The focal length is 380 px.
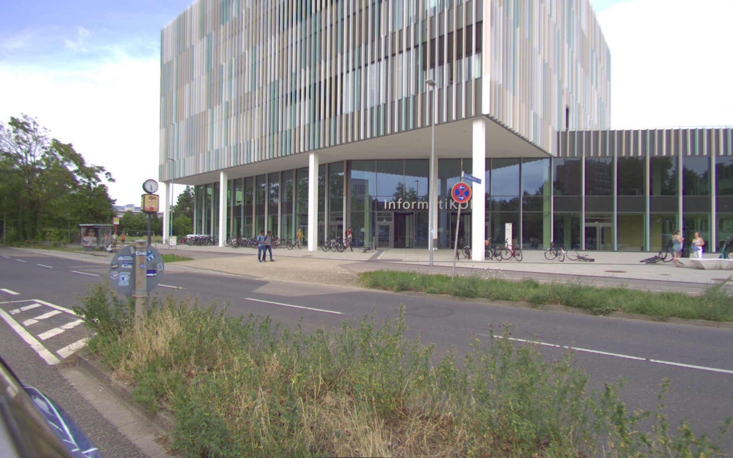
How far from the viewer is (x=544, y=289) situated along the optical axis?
9.24 meters

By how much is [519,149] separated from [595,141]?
7.80 m

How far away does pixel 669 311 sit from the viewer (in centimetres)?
750

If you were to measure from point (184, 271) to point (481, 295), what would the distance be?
46.7ft

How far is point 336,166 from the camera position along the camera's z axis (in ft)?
124

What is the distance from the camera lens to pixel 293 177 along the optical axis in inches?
1543

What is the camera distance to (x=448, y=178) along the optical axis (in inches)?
1727

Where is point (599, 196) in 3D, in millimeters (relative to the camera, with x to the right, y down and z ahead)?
(20057, -2568, 31931)

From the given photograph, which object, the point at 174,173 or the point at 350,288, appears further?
the point at 174,173

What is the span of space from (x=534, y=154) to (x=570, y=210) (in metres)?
5.85

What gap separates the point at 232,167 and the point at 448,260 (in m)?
25.3

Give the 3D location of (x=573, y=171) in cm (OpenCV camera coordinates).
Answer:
(1803, -465, 3226)

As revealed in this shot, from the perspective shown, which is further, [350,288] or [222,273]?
[222,273]

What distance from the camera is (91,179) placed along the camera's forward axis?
5284cm

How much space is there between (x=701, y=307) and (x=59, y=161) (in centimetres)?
6392

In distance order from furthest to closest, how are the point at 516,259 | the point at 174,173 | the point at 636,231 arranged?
the point at 636,231 → the point at 174,173 → the point at 516,259

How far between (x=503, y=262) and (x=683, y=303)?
44.4 feet

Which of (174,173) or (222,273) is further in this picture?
(174,173)

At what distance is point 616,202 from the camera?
3152 centimetres

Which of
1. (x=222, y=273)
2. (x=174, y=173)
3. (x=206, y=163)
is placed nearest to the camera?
(x=222, y=273)

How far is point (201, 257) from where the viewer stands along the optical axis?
26991mm

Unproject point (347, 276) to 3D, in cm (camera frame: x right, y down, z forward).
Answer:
(-49, 184, 1478)

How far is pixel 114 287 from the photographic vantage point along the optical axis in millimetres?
11167
